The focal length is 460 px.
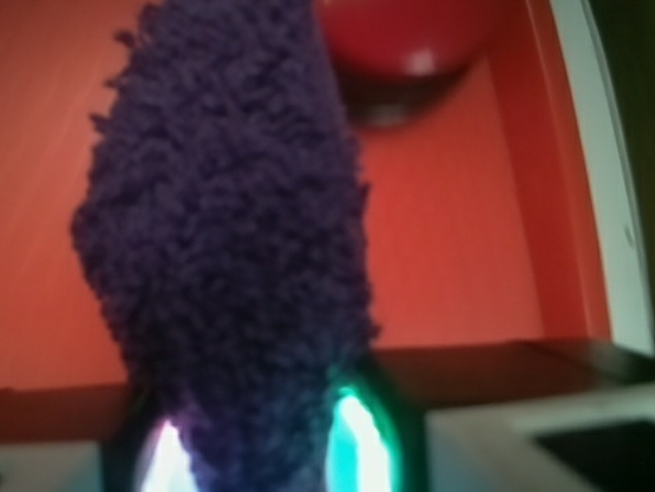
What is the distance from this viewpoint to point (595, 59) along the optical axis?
185 mm

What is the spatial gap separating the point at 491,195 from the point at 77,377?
0.482 ft

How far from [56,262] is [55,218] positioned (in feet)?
0.040

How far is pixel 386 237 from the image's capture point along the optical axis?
155mm

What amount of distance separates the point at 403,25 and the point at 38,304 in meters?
0.120

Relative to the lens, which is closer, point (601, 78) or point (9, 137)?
point (9, 137)

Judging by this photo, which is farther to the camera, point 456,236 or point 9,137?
point 456,236

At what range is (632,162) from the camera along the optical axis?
0.199 metres

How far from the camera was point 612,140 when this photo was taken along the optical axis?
19.2cm

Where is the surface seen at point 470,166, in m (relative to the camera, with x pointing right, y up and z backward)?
(0.049, 0.027, -0.165)

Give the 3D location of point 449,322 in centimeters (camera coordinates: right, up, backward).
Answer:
(4.3, -2.7, -16.9)

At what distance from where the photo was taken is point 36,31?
109 mm

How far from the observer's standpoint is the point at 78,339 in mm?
118

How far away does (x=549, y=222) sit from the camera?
172 mm

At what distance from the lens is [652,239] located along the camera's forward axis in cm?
20.4

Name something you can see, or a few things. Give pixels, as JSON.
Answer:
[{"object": "purple cloth", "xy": [229, 232]}]

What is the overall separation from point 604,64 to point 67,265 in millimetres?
206
